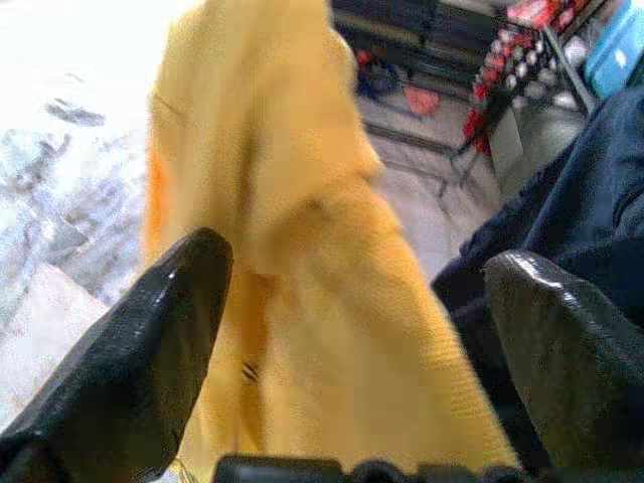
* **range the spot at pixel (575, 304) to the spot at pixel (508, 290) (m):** 0.019
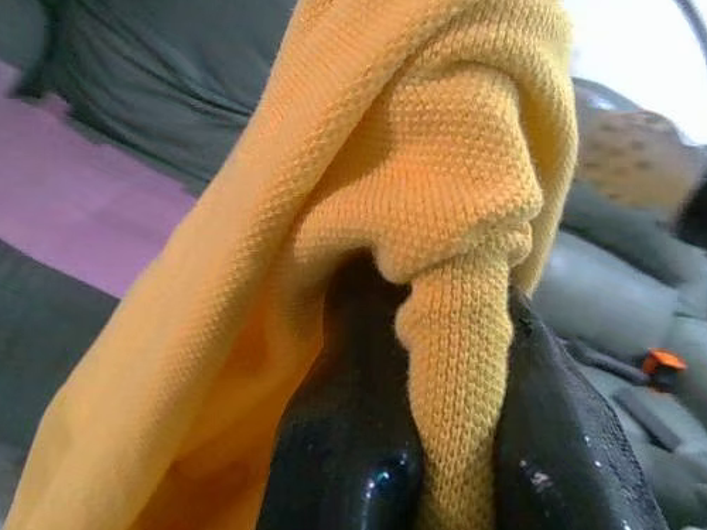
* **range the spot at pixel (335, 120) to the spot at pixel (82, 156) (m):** 0.955
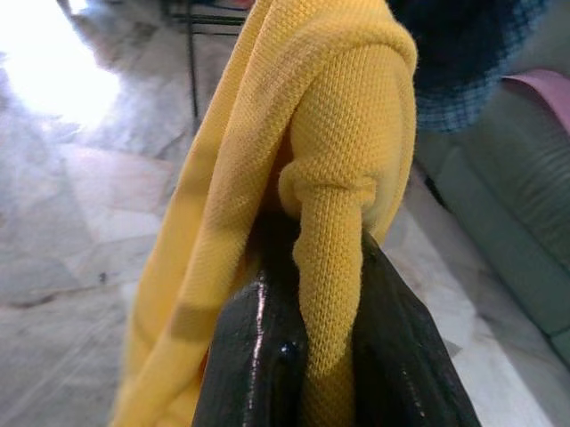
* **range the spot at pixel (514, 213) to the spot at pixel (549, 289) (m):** 0.193
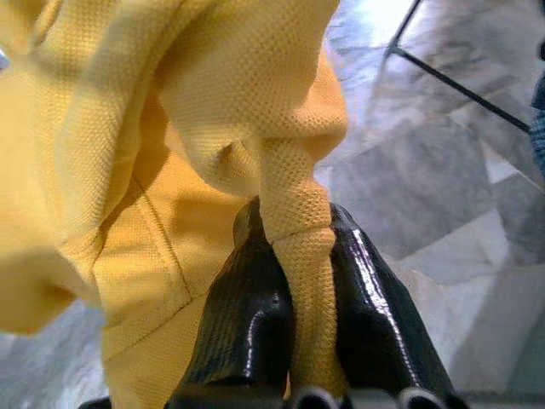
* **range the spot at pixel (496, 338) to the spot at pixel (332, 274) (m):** 0.949
